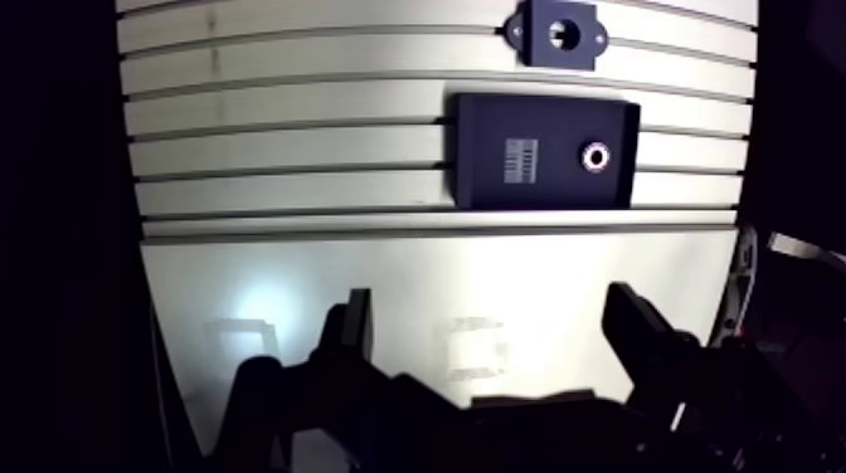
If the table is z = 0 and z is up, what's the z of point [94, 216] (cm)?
7.3 centimetres.

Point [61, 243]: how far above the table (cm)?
13.8 centimetres.

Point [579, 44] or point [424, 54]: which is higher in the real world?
Point [579, 44].

